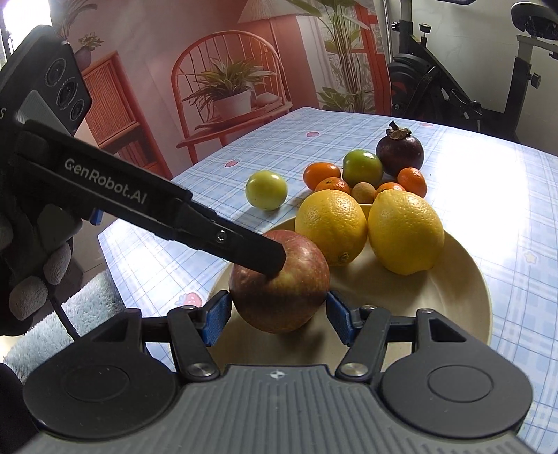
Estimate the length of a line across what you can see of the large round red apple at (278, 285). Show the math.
Physical size ≈ 5.7 cm
Edges: (245, 320), (316, 245)
Apparent size = √((316 − 245)² + (320 − 245)²) = 103 px
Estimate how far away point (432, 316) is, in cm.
7.8
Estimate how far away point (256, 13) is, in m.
0.70
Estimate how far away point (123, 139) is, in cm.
79.8
